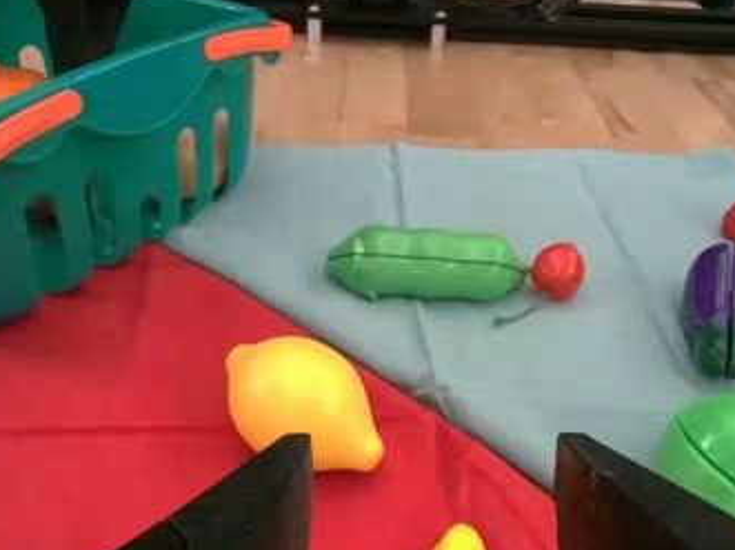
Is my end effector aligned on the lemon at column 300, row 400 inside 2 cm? nope
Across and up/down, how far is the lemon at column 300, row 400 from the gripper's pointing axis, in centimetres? left by 3.3 cm / down by 4.1 cm
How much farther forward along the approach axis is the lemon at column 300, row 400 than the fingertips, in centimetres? 11.4 cm
